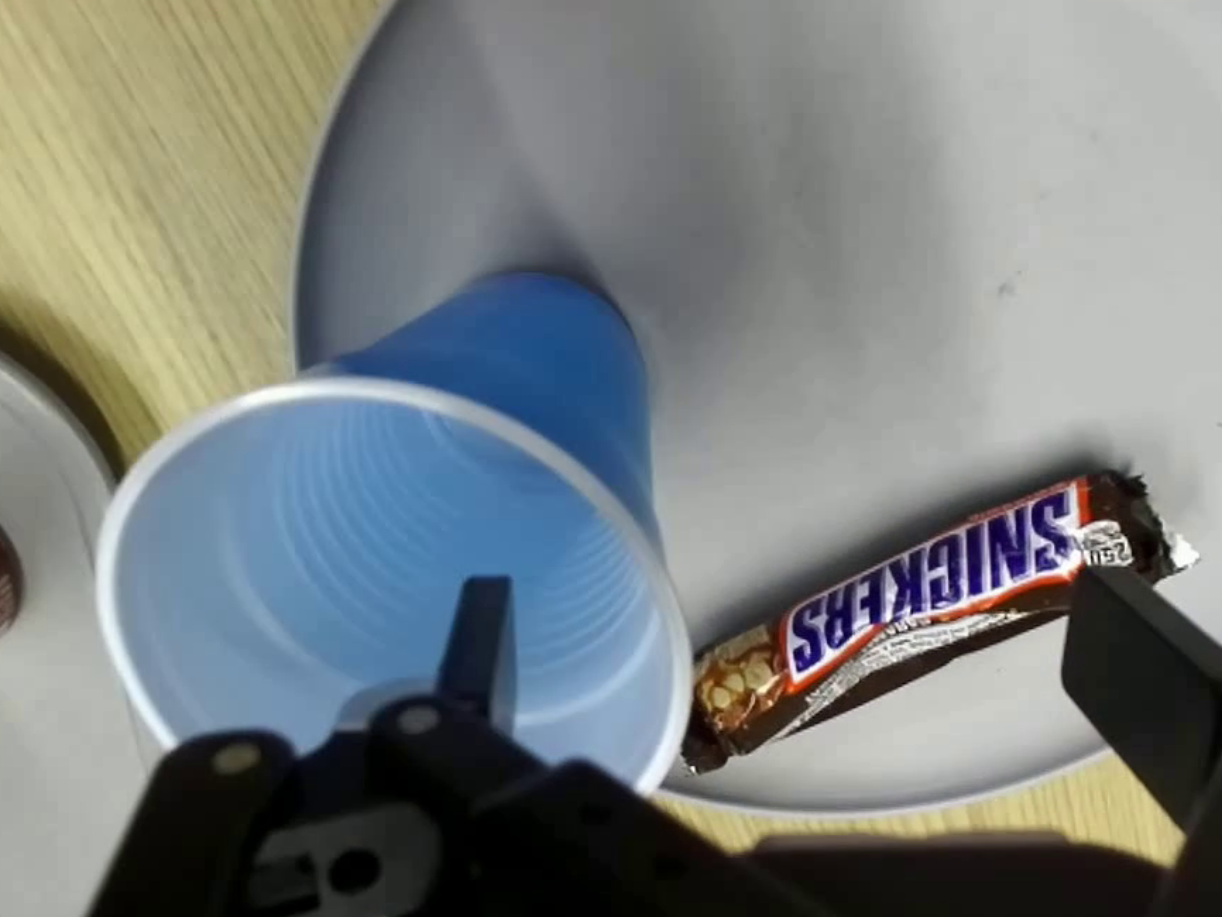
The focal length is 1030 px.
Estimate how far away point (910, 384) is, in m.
0.25
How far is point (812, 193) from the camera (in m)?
0.23
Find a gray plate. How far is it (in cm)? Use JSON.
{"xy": [1005, 244], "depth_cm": 23.6}
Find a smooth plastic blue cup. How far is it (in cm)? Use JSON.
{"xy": [440, 463], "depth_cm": 25.6}
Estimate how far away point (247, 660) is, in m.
0.19
